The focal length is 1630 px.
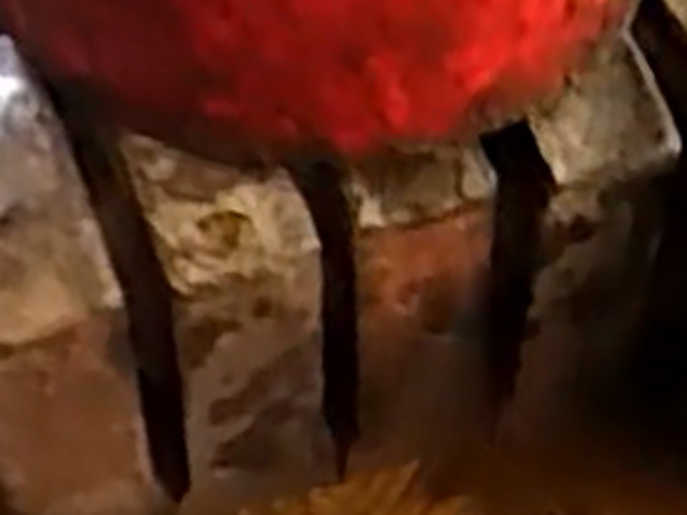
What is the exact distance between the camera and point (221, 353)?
642 millimetres

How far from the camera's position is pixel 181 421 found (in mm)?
693

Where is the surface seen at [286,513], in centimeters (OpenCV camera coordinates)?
(-2.6, 11.7, 73.9)

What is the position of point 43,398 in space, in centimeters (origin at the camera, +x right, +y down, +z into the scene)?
(-11.5, 5.4, 62.5)

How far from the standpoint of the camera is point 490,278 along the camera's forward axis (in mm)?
694

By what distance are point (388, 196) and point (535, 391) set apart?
6.02 inches

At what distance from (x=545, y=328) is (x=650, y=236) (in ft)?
0.215

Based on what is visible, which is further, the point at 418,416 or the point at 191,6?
the point at 418,416

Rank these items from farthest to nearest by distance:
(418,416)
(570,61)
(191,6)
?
(418,416) → (570,61) → (191,6)

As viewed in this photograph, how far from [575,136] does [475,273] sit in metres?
0.070

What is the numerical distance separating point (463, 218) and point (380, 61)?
3.63 inches

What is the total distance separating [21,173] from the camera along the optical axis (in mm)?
618

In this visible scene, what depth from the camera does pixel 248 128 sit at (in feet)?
2.002

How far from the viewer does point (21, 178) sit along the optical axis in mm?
617

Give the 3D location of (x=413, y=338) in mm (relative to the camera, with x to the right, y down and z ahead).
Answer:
(29, 34, 682)

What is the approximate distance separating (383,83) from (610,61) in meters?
0.117

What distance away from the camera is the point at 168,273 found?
0.611 meters

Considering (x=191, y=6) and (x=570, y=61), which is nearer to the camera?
(x=191, y=6)

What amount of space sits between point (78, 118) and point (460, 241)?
0.518ft

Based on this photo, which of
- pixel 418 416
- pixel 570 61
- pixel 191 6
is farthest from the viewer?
pixel 418 416

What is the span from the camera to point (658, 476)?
0.748 meters

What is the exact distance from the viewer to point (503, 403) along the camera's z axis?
74.2 centimetres
